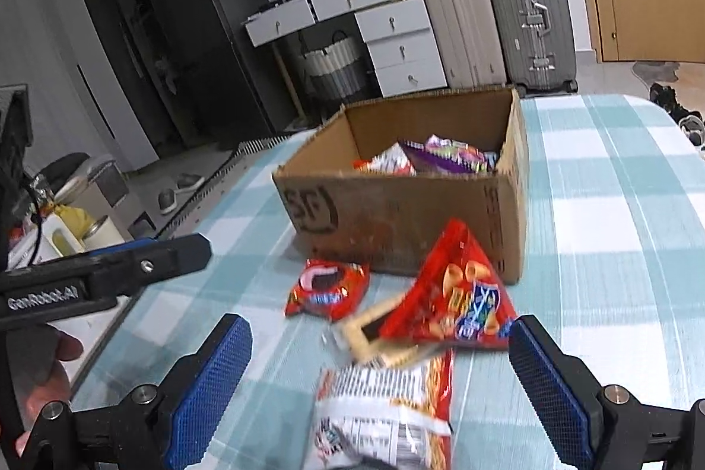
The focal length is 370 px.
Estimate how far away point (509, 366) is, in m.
0.24
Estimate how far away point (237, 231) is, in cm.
51.5
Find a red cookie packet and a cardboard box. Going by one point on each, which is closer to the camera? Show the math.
Red cookie packet: pixel (326, 289), depth ≈ 31.8 cm
Cardboard box: pixel (404, 206), depth ≈ 28.2 cm
Comparison: 28.2 < 31.8
Answer: cardboard box
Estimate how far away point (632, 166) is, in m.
0.36
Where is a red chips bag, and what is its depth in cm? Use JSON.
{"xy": [451, 298], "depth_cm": 23.7}
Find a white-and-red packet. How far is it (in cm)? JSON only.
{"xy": [383, 419], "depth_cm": 18.8}
